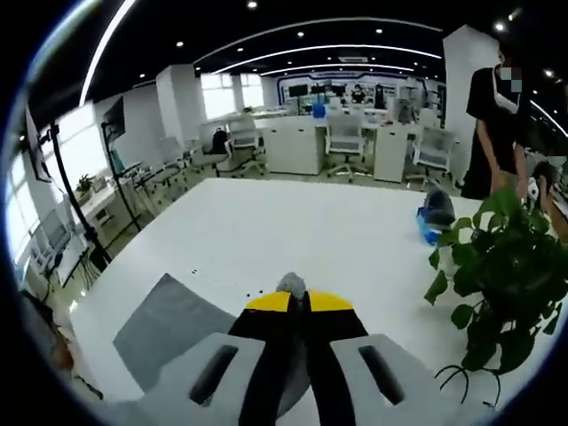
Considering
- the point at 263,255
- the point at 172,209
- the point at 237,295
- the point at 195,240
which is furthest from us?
the point at 172,209

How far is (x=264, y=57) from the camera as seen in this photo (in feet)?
12.733

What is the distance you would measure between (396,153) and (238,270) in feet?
7.645

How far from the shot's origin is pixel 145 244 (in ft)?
1.995

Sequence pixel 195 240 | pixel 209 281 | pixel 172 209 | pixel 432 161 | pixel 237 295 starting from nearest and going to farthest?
1. pixel 237 295
2. pixel 209 281
3. pixel 195 240
4. pixel 172 209
5. pixel 432 161

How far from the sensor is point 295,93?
188.11 inches

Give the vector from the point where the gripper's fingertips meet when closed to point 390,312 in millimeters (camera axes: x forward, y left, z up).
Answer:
(198, -204, -177)

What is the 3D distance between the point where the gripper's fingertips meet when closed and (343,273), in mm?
354

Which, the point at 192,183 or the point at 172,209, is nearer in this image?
the point at 172,209

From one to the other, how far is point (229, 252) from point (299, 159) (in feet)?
7.477

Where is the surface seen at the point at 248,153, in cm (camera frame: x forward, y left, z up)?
(331.3, 83.7, 100.0)

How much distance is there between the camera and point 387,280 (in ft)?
1.309

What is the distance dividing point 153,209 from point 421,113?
14.422ft

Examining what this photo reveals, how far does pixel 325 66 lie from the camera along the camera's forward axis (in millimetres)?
4975

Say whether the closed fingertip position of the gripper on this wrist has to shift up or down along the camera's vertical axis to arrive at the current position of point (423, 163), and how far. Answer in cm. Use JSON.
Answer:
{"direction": "up", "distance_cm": 58.6}

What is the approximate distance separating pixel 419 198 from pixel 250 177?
260.3 cm

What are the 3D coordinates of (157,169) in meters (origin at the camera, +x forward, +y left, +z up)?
(2.834, 2.583, 0.721)

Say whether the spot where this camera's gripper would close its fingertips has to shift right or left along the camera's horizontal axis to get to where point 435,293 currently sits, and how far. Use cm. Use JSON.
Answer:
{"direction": "right", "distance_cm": 28.0}

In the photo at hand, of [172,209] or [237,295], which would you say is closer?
[237,295]

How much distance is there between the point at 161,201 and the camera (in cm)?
268.2

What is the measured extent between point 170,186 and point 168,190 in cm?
14.8

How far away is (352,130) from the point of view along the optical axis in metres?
2.141

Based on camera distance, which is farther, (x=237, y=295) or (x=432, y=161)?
(x=432, y=161)

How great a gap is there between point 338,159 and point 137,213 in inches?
140.53

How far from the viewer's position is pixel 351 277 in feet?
1.412

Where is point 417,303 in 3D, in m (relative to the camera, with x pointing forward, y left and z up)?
(0.323, -0.289, -0.224)

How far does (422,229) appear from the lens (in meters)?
0.505
